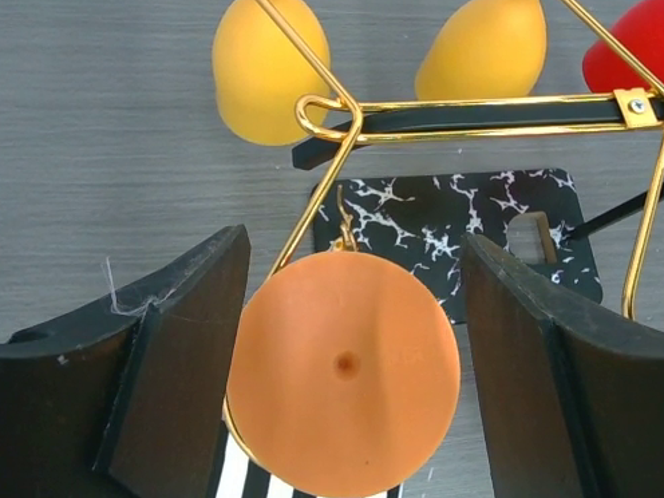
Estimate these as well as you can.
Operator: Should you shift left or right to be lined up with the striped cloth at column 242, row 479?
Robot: Left for the striped cloth at column 242, row 479.
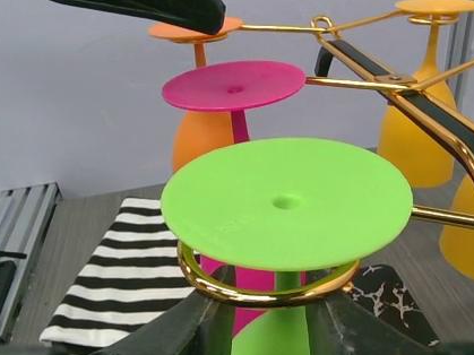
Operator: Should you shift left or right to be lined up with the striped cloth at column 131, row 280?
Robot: Left for the striped cloth at column 131, row 280.
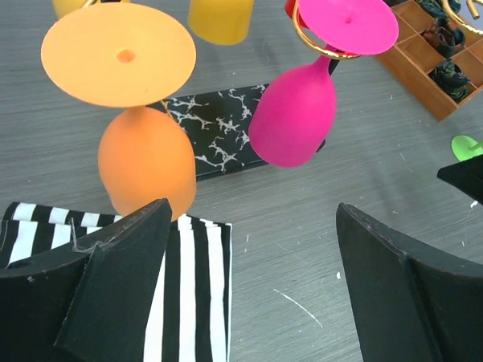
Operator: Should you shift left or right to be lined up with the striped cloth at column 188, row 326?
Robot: Left for the striped cloth at column 188, row 326.
